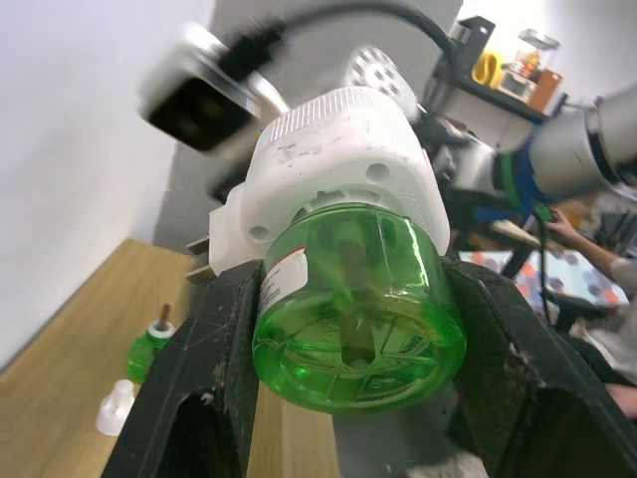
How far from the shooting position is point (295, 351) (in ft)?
0.246

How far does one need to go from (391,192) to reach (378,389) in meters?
0.046

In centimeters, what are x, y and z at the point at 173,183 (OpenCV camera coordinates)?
(-24.3, -9.1, 66.6)

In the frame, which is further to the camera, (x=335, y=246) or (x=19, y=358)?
(x=19, y=358)

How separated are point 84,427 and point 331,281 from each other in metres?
0.320

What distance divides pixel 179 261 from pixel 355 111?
19.98 inches

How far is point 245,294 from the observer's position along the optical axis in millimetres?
76

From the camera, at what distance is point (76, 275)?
0.401 m

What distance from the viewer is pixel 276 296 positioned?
72mm

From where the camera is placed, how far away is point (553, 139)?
0.918ft

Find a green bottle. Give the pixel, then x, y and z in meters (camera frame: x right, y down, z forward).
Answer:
[358,309], at (0.007, 0.013, 0.069)

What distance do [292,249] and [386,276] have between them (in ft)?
0.068

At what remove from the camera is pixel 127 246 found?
0.548 metres

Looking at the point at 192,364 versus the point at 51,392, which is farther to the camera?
the point at 51,392

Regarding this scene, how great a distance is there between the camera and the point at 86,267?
424 mm

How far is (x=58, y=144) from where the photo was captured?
29.0cm

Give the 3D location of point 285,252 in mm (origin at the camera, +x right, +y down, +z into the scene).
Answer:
(-7, 3, 82)

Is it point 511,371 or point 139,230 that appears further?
point 139,230
